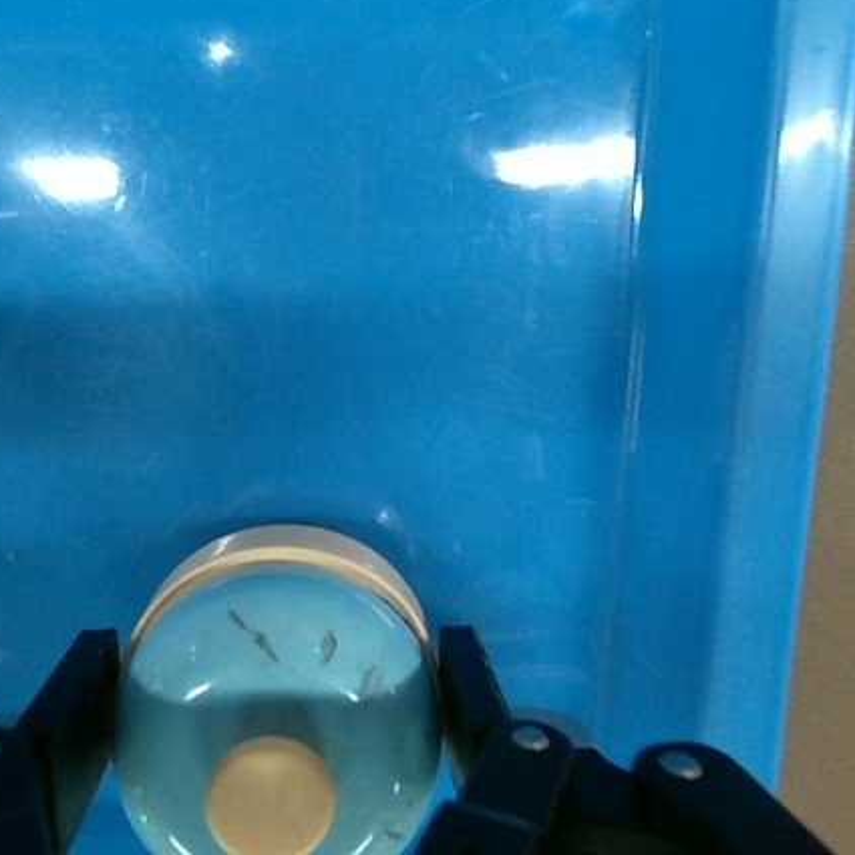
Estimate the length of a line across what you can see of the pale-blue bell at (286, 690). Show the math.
Real size ≈ 5.5 cm
Edges: (119, 690), (439, 690)
Apparent size = 439 − 119 = 320 px
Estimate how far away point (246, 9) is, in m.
0.153
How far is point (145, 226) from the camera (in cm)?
16.2
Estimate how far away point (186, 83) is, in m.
0.157
